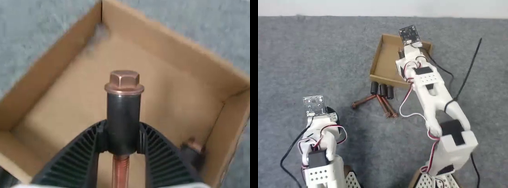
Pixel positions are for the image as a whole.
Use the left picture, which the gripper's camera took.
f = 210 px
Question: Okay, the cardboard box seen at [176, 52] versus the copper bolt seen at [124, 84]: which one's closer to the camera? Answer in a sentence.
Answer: Looking at the cardboard box seen at [176, 52] and the copper bolt seen at [124, 84], what sits nearer the lens is the copper bolt.

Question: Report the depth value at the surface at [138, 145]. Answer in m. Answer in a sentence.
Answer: The surface at [138, 145] is at a depth of 0.118m.

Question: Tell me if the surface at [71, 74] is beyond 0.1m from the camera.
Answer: yep

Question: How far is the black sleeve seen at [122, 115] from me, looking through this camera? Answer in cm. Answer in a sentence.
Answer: The black sleeve seen at [122, 115] is at a depth of 11.0cm.

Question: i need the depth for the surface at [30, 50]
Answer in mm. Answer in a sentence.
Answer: Seen from the camera, the surface at [30, 50] lies at a depth of 235mm.

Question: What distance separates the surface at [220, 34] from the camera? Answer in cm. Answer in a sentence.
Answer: The camera sees the surface at [220, 34] at a depth of 26.3cm.

